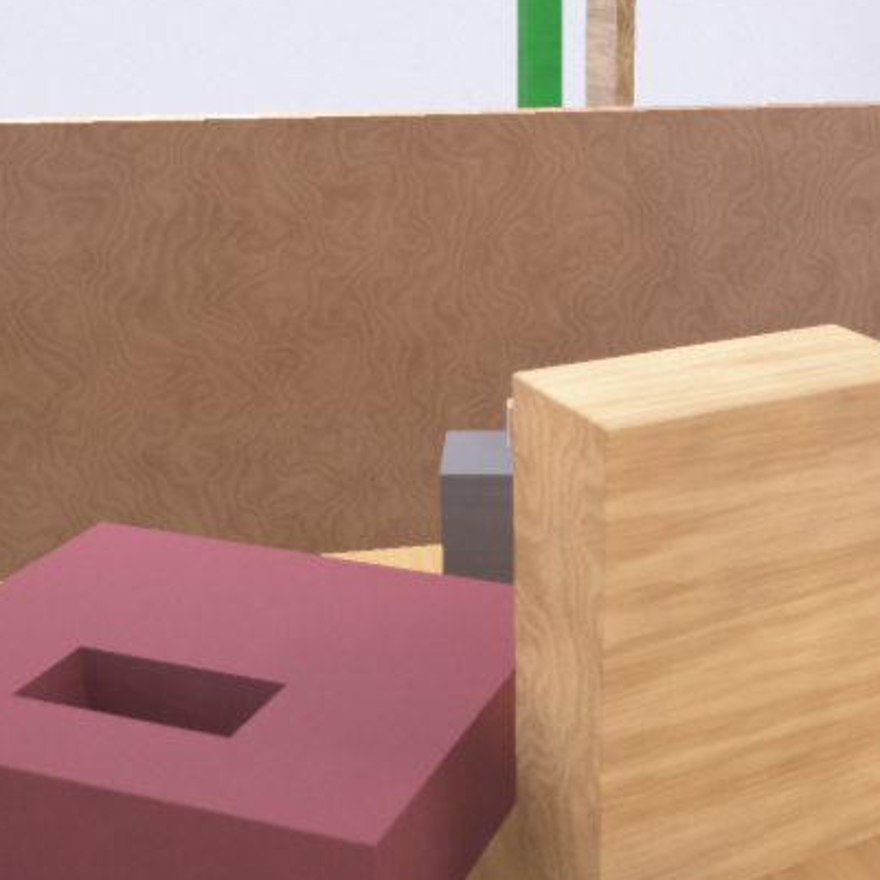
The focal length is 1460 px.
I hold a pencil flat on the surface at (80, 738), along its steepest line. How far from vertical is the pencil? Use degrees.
90 deg

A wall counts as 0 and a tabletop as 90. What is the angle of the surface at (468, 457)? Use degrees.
90 deg

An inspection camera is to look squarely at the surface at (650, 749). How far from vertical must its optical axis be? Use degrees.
90 deg

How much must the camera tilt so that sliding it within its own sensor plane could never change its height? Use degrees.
70 deg

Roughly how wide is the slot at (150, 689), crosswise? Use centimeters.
4 cm

